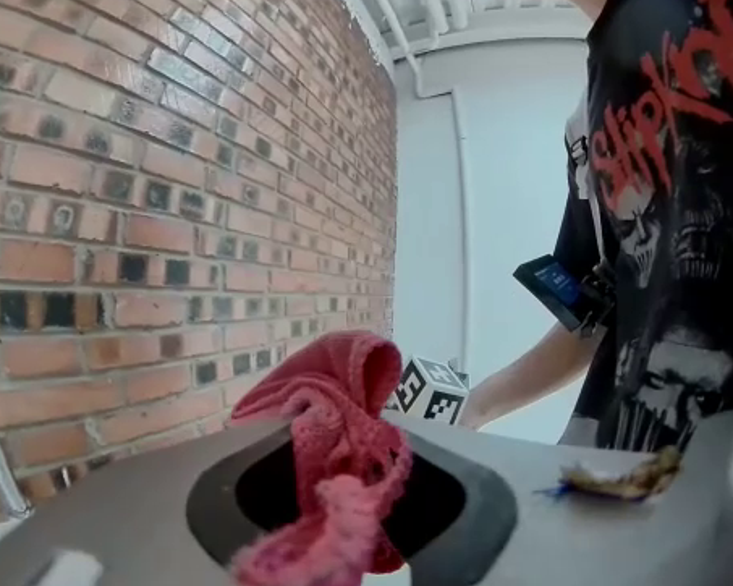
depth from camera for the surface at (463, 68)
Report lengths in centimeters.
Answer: 113.6 centimeters.
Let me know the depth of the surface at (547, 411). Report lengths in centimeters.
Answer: 95.0 centimeters.
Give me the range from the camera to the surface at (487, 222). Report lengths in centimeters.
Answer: 112.1 centimeters.
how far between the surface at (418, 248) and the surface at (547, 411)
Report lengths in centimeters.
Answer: 105.2 centimeters.
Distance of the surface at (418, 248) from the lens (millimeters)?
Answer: 1283 millimeters.
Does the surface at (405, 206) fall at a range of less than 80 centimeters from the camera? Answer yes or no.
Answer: No.
